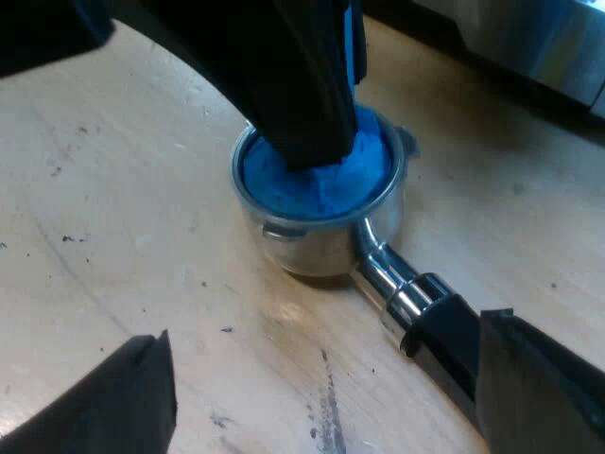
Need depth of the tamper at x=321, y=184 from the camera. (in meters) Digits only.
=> 0.183
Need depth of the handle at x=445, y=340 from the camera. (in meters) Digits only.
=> 0.176
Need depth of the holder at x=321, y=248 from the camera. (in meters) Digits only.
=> 0.188
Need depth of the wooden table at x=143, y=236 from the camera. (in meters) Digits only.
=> 0.231
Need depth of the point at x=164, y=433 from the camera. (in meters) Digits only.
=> 0.108
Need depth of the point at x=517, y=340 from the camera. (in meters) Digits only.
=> 0.096
